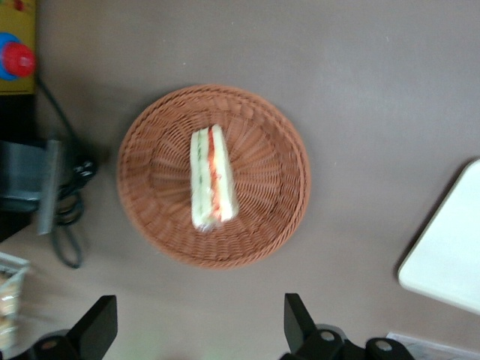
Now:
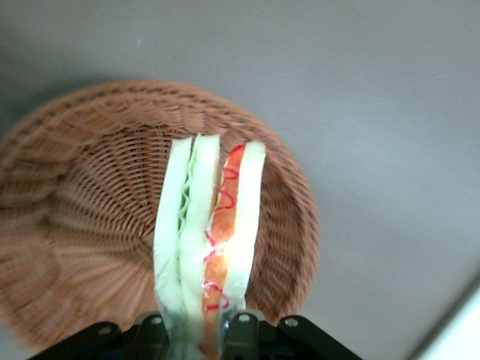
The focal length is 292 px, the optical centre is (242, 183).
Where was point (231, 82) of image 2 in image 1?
[241, 75]
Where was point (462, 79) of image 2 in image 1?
[402, 38]
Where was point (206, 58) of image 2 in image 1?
[223, 64]
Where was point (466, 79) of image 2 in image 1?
[405, 37]
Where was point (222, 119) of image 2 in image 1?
[237, 99]
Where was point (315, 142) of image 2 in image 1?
[302, 103]
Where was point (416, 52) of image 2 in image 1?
[362, 28]
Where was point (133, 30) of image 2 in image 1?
[180, 57]
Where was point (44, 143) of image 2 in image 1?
[145, 131]
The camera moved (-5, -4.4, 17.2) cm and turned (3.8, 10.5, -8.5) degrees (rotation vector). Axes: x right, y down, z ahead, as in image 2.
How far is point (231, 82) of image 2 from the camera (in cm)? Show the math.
Same point in image 1: (241, 75)
Lens distortion: small
With the camera's turn undone = (241, 75) rotated by (-3.8, -10.5, 8.5) degrees = (202, 92)
Parallax in x = 202 - 231 = -29 px
Pixels from centre = 202 - 242 = -40 px
Depth = (focal length * move right - pixels from centre * move ahead) / parallax = (292 * (-5) - (-40) * 17.2) / (-29) = (-1460 - (-688)) / (-29) = -772 / (-29) = 26.6 cm
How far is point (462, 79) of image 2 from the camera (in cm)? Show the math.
Same point in image 1: (402, 38)
Lens distortion: small
With the camera's turn undone = (402, 38) rotated by (-3.8, -10.5, 8.5) degrees = (351, 90)
Parallax in x = 351 - 462 = -111 px
Pixels from centre = 351 - 242 = 109 px
Depth = (focal length * move right - pixels from centre * move ahead) / parallax = (292 * (-5) - 109 * 17.2) / (-111) = (-1460 - 1874.8) / (-111) = -3334.8 / (-111) = 30.0 cm
